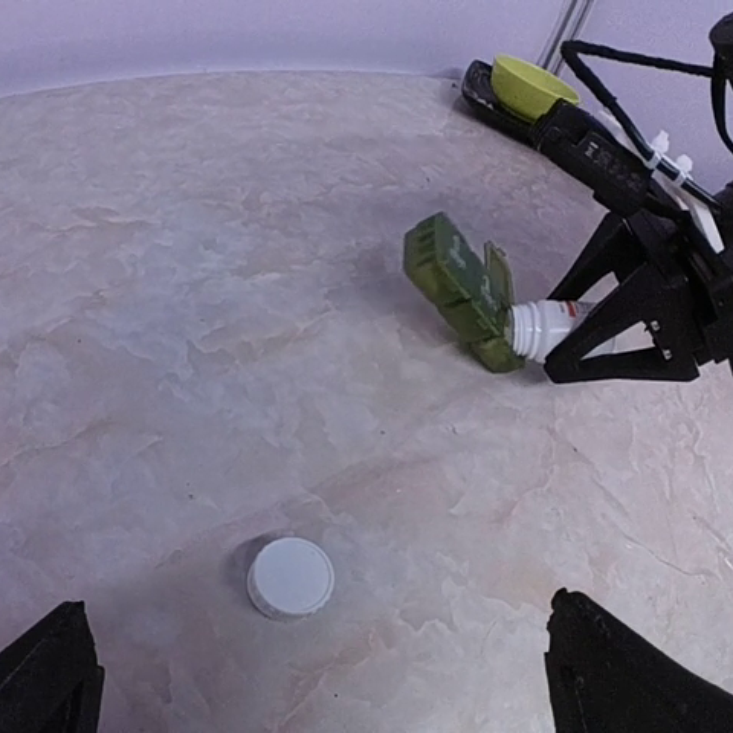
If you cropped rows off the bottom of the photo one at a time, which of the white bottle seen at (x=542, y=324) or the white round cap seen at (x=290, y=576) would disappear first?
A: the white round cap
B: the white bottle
A
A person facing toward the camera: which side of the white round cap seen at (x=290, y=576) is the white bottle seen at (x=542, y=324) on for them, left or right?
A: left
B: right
A
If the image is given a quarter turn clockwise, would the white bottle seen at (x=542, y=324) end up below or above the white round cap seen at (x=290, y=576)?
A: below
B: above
A
